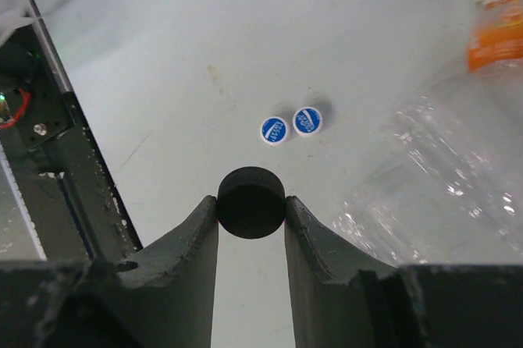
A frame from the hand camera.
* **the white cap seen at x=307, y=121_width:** 28 millimetres.
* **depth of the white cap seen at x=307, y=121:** 334 millimetres.
